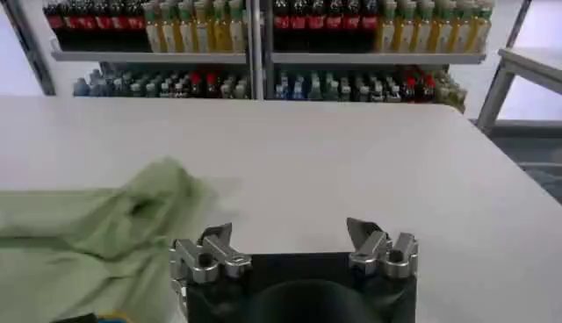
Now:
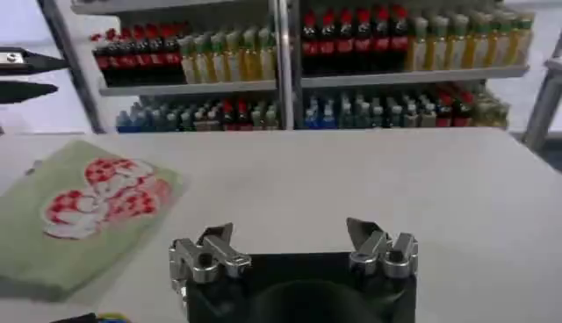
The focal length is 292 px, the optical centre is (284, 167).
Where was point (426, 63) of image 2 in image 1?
[393, 45]
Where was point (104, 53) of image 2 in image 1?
[57, 11]
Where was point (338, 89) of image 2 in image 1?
[308, 66]
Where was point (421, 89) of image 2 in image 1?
[387, 71]
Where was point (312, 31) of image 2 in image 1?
[284, 4]
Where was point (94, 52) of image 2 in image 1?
[45, 10]
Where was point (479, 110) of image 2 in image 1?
[440, 94]
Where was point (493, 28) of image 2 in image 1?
[456, 15]
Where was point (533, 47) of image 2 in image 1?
[490, 36]
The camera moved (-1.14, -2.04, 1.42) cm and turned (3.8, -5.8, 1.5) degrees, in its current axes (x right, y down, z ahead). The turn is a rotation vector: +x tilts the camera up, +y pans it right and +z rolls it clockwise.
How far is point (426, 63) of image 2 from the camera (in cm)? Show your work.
Same point in image 1: (393, 45)
Lens distortion: small
With the camera's turn undone = (393, 45) rotated by (-3.8, 5.8, -1.5) degrees = (422, 59)
Shift in x = 422 - 426 = -4 px, too small to triangulate
Estimated depth ≈ 118.6 cm
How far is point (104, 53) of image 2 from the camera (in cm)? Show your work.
Same point in image 1: (57, 11)
Lens distortion: small
With the camera's turn undone = (57, 11) rotated by (-3.8, 5.8, -1.5) degrees = (104, 50)
Shift in y = 50 - 53 = -3 px, too small to triangulate
Estimated depth ≈ 134.0 cm
